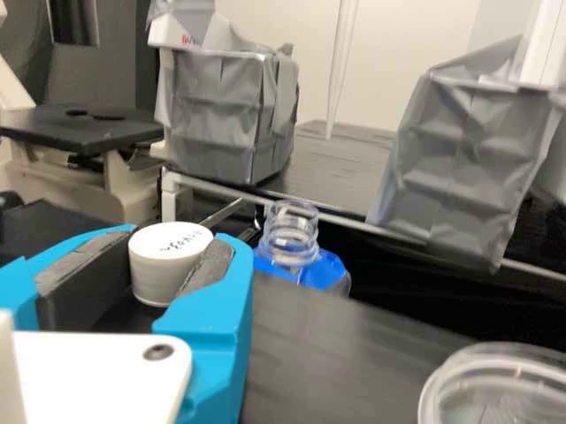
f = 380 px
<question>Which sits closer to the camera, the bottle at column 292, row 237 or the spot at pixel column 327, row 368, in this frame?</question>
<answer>the spot at pixel column 327, row 368</answer>
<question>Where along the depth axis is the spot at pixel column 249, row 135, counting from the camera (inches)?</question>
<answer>13.2 in</answer>
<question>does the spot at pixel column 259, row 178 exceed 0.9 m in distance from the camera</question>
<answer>no</answer>
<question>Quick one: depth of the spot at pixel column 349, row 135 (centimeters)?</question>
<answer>68.5 cm</answer>
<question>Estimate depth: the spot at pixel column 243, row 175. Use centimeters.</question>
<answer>35.0 cm</answer>
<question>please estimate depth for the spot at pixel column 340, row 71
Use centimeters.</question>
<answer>27.2 cm</answer>
